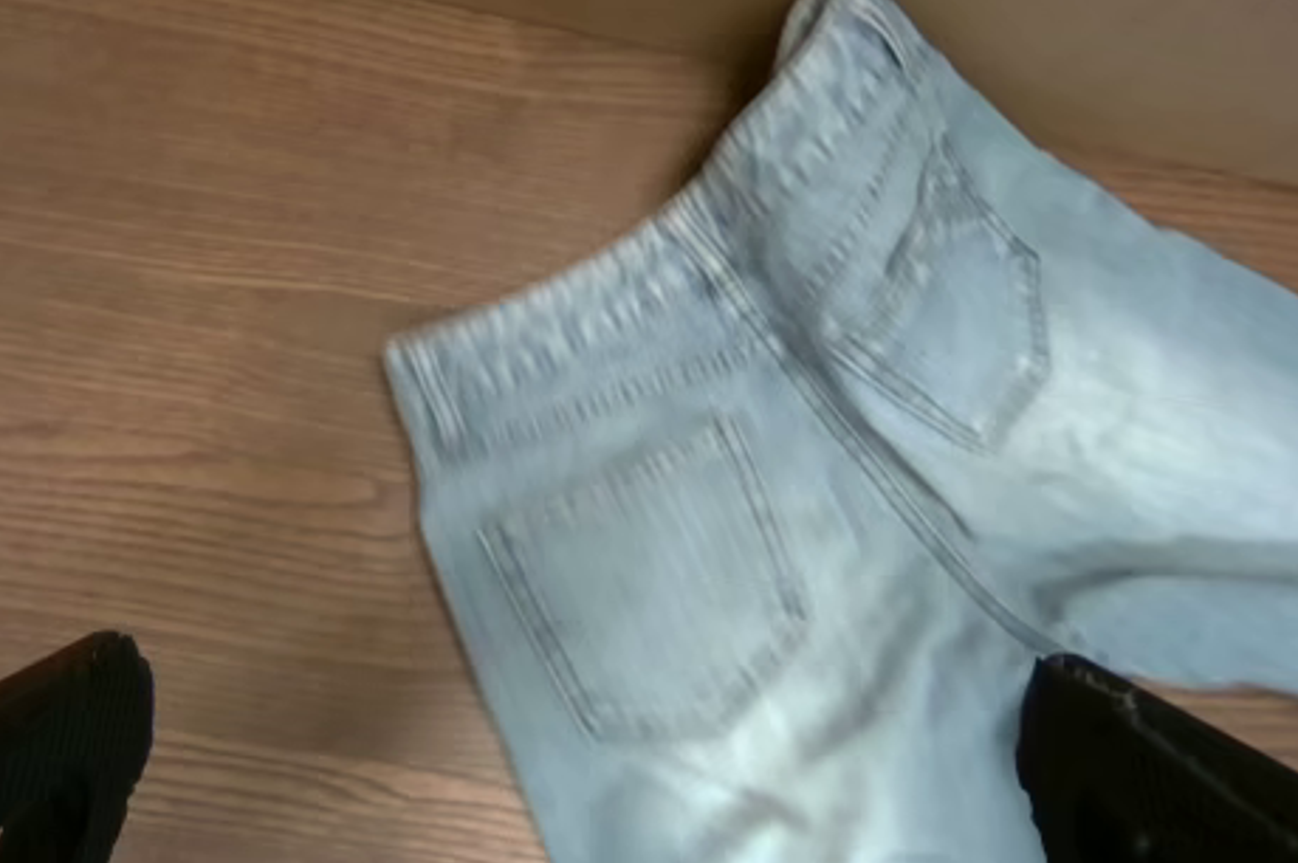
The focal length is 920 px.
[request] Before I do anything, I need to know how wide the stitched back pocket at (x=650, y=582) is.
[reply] approximately 5.0 inches
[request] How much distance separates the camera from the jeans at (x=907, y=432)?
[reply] approximately 18.5 inches
